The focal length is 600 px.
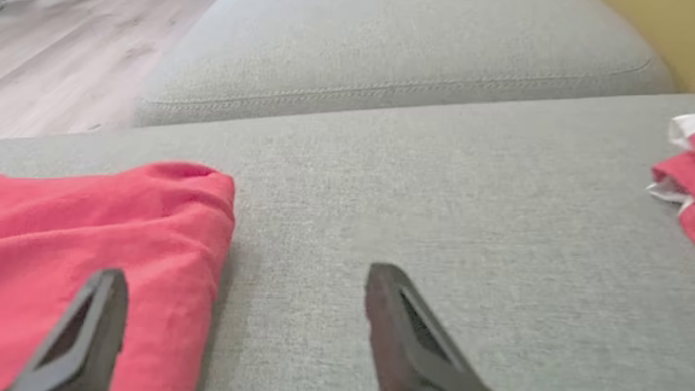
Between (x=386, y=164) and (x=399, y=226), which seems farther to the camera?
(x=386, y=164)

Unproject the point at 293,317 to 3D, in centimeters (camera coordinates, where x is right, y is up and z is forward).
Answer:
(-2.1, -4.8, 22.9)

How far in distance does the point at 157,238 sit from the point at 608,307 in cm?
16.7

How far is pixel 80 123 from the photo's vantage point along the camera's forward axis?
4.803 ft

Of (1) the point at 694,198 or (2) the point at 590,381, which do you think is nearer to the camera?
(2) the point at 590,381

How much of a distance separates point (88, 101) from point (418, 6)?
4.005 feet

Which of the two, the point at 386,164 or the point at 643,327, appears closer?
the point at 643,327

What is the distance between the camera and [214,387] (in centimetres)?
20.0

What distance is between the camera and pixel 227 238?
0.240m

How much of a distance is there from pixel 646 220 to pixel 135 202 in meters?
0.219

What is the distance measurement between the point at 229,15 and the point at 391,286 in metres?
0.754

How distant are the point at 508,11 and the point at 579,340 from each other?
51.7 cm

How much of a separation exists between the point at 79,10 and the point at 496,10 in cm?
266.3

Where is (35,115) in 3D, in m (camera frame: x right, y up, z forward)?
(-0.867, 0.230, 1.557)

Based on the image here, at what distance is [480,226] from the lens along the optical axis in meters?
0.280

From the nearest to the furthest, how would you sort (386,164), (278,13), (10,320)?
(10,320), (386,164), (278,13)

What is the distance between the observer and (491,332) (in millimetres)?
223

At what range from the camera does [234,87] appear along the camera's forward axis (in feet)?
1.977

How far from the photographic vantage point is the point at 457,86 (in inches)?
23.00

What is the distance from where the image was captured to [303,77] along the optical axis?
1.977 feet

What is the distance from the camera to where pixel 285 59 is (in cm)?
62.5

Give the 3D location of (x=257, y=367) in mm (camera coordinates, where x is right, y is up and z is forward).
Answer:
(-32, -62, 208)

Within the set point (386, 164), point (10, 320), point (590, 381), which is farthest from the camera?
point (386, 164)
